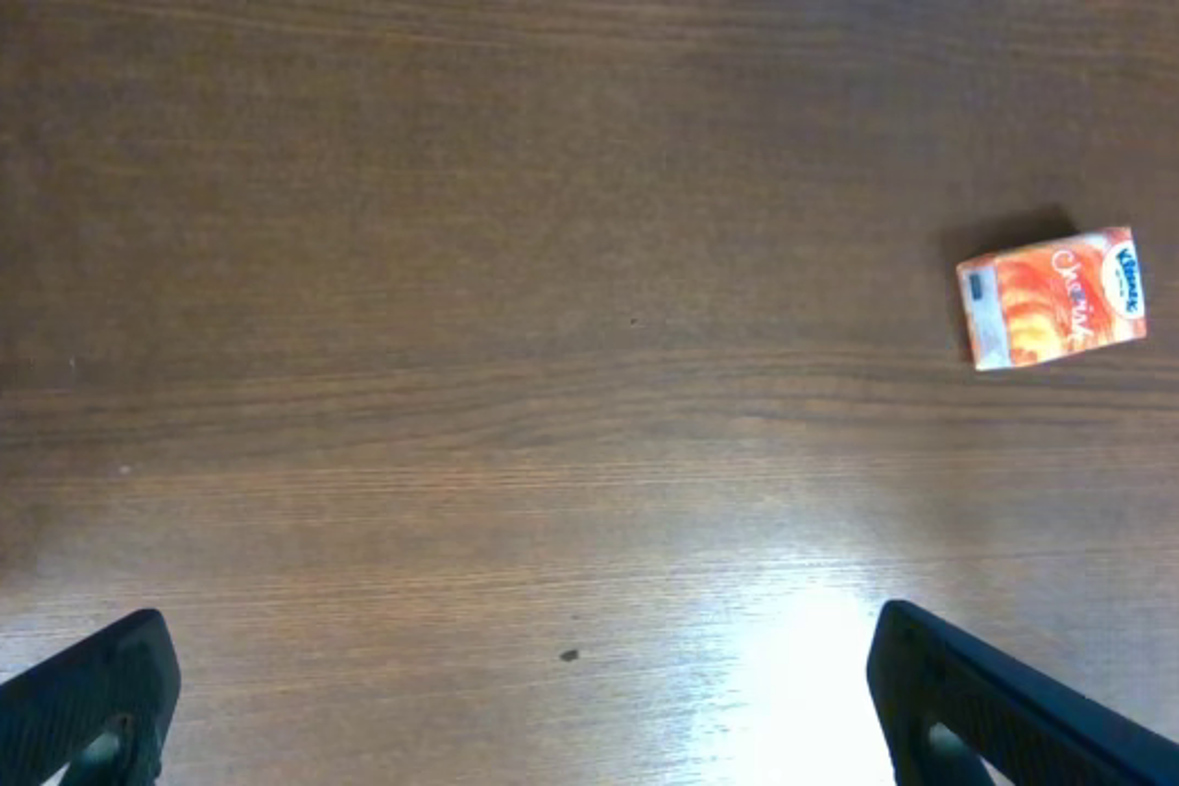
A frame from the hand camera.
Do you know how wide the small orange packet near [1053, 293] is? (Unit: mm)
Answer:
52 millimetres
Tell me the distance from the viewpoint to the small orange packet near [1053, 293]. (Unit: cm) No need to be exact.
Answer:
32 centimetres
